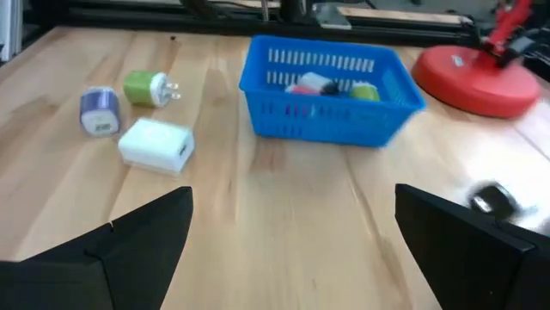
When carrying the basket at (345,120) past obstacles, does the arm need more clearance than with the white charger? Yes
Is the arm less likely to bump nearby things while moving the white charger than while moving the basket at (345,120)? Yes
